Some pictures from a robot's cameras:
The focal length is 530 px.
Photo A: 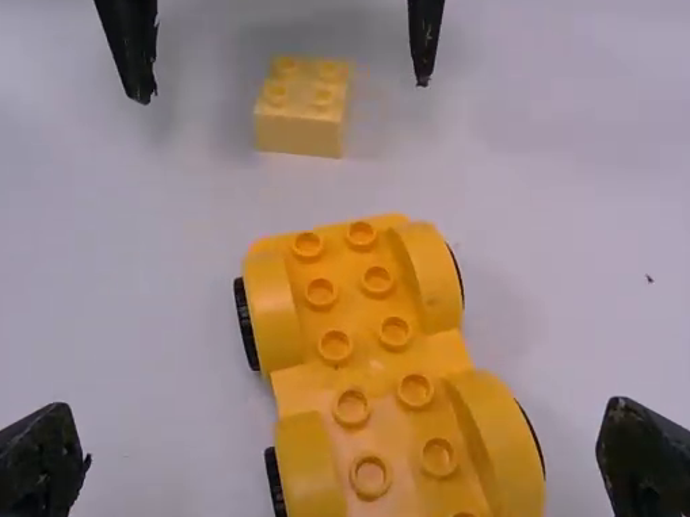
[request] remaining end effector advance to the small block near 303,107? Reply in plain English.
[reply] Only counting the approach direction, the small block near 303,107 is forward of the fingertip plane by 12.5 centimeters.
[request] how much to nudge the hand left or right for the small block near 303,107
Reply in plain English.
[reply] The left-right offset of the small block near 303,107 with respect to the end effector is 1.3 centimeters to the left.
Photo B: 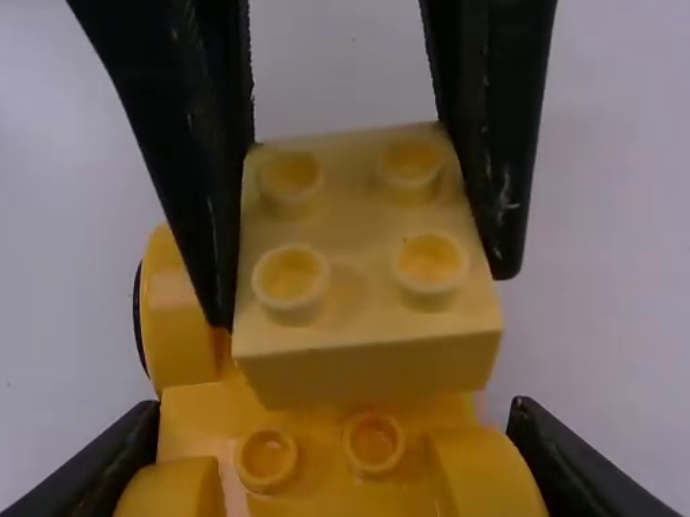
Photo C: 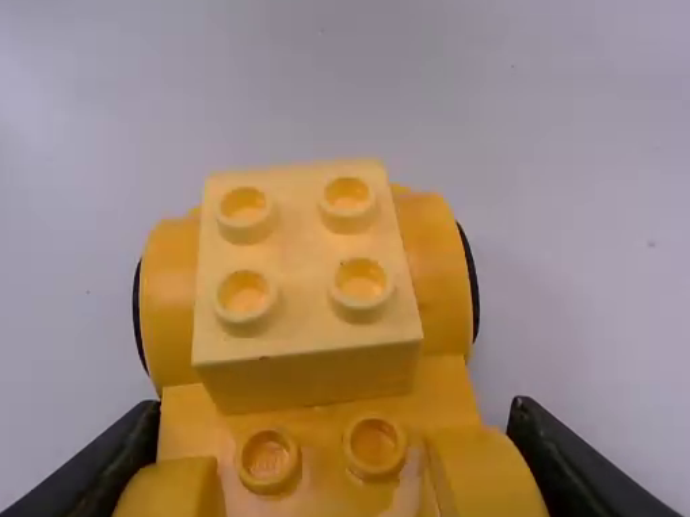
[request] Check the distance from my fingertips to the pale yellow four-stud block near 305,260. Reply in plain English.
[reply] Straight-line range from the fingertips to the pale yellow four-stud block near 305,260: 3.6 centimeters.
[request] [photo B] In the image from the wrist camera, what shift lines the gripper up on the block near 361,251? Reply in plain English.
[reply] In the wrist camera view, aligning the jaws with the block near 361,251 takes a move of 0.3 centimeters to the right and 4.0 centimeters up.
